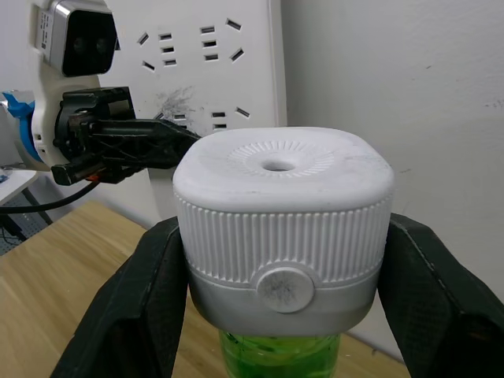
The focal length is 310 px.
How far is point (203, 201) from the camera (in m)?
0.067
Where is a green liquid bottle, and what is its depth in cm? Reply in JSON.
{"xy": [279, 356], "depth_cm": 8.5}
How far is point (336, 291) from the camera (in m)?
0.071
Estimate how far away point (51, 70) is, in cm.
18.0
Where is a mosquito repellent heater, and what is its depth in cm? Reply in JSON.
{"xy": [282, 237], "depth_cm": 6.6}
